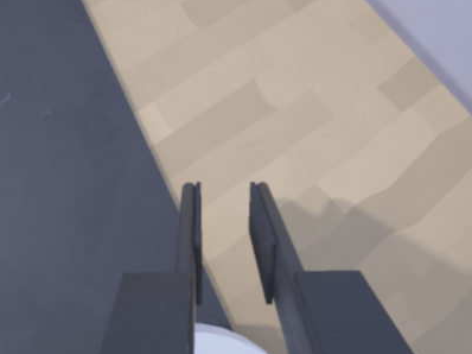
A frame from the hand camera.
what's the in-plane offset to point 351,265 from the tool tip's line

right 6.0 centimeters, down 4.0 centimeters

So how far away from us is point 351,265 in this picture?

18.0 centimeters

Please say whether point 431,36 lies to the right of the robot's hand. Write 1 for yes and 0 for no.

1

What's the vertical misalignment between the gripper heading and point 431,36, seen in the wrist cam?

up 5.7 centimeters

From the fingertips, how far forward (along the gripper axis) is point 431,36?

17.4 centimeters

